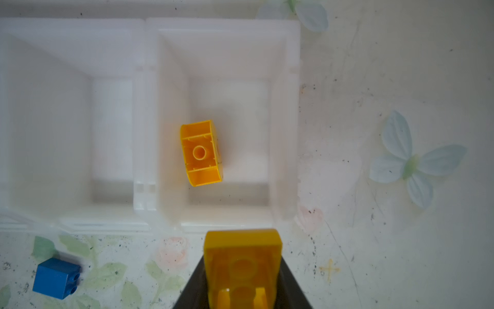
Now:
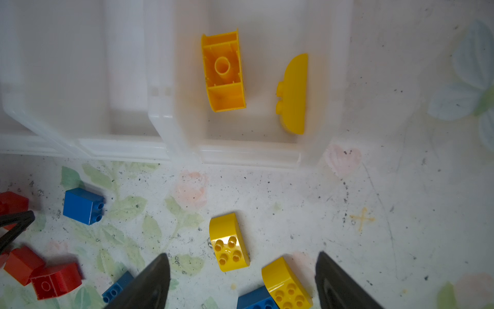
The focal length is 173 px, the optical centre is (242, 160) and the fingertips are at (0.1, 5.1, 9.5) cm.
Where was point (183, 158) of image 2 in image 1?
[165, 233]
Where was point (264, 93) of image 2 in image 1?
[239, 163]
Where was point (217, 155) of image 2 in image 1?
[197, 227]
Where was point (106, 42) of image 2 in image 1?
[92, 121]
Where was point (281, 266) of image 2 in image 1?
out of view
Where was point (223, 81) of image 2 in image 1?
[201, 165]
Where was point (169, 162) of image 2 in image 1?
[151, 233]
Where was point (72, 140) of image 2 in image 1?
[52, 221]
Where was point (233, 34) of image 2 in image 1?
[207, 123]
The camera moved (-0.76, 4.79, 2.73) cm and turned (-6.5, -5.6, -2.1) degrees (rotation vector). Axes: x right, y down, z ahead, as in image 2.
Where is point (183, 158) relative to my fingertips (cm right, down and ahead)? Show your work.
In image 1: (165, 233)
Lens distortion: small, but non-square pixels can throw off triangulation
Depth by eye ≈ 17.3 cm
Right of the camera = (x - centre x) * depth / focal length = (183 - 242) * 17.3 / 173 = -5.9 cm
Down from the camera = (y - centre y) * depth / focal length = (158 - 160) * 17.3 / 173 = -0.2 cm
Offset = (right, down, depth) - fingertips = (-5.9, -0.2, 17.3) - (0.1, 5.1, 9.5) = (-6.0, -5.3, 7.8) cm
Would closing now pinch that exact spot? no
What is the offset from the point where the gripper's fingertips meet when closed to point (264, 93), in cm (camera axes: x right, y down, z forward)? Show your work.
In image 1: (239, 163)
Lens distortion: small, but non-square pixels can throw off triangulation
Depth by eye ≈ 18.4 cm
Right of the camera ≈ 2.3 cm
Down from the camera ≈ -6.6 cm
Offset = (right, down, depth) - fingertips = (2.3, -6.6, 18.4) - (0.1, 5.1, 9.5) = (2.2, -11.7, 8.9) cm
Would closing now pinch that exact spot? no
